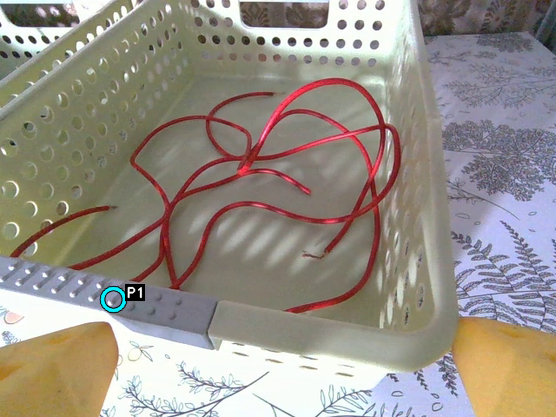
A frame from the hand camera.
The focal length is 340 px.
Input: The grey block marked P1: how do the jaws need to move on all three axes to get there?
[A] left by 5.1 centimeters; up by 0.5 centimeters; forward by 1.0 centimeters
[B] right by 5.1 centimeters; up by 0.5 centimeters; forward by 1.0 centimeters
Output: A
